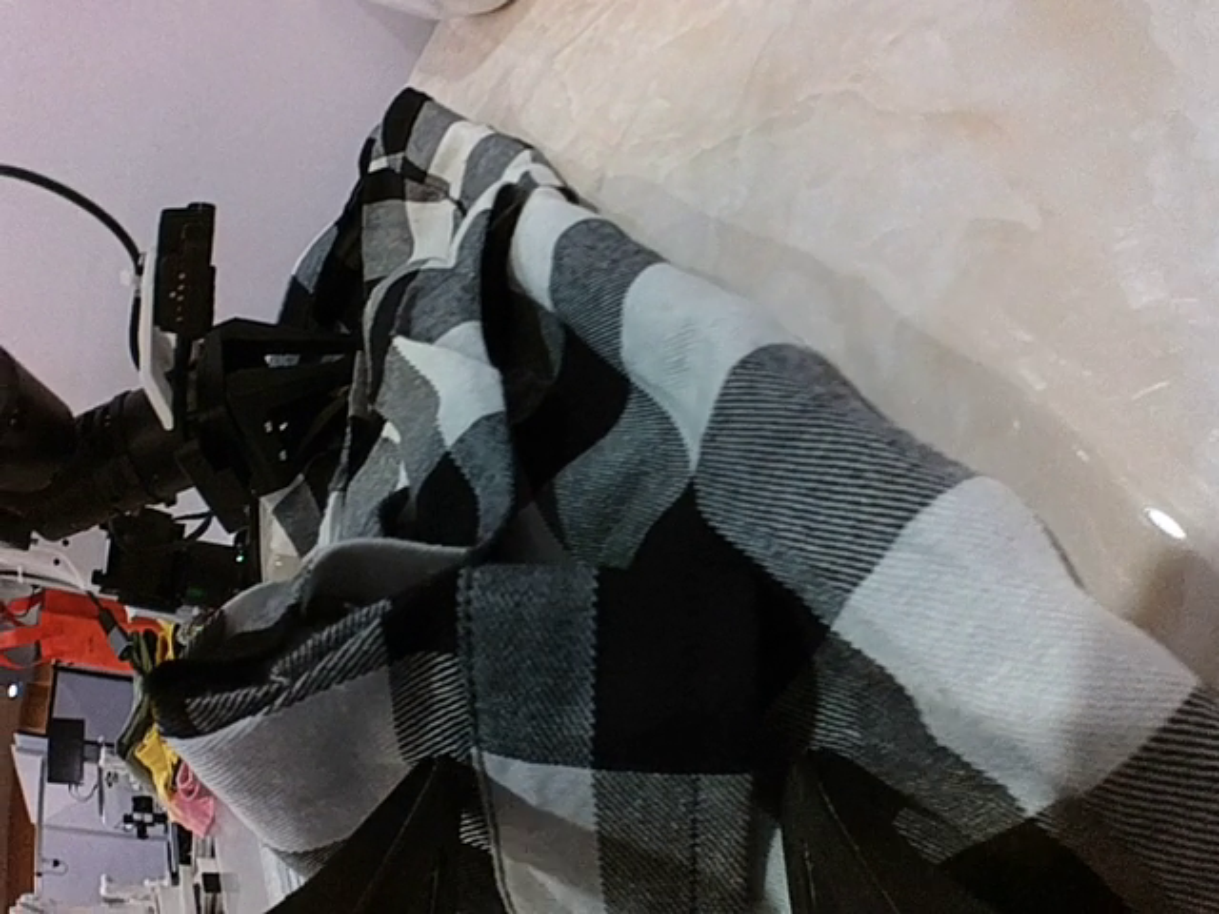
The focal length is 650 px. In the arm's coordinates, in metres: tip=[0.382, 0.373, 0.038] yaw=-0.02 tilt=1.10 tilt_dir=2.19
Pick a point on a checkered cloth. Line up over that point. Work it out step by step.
Checkered cloth: at (776, 589)
Spot straight below the gripper: (620, 789)
Offset right in the image ~ 0.025 m
Offset up in the image ~ 0.030 m
Image right, in the arm's axes = (cos(yaw), sin(yaw)) = (cos(-0.02), sin(-0.02)) = (1.000, -0.020)
Image up, in the arm's axes = (-sin(yaw), cos(yaw)) = (0.020, 1.000)
Move = offset right * image right + offset up * image up = 0.025 * (1.000, -0.020) + 0.030 * (0.020, 1.000) = (0.026, 0.029) m
New position = tip + move = (0.382, 0.373) + (0.026, 0.029) = (0.408, 0.402) m
Length of the move = sqrt(0.026**2 + 0.029**2) = 0.039 m
Already lined up (within 0.02 m)? 0.039 >= 0.02, so no
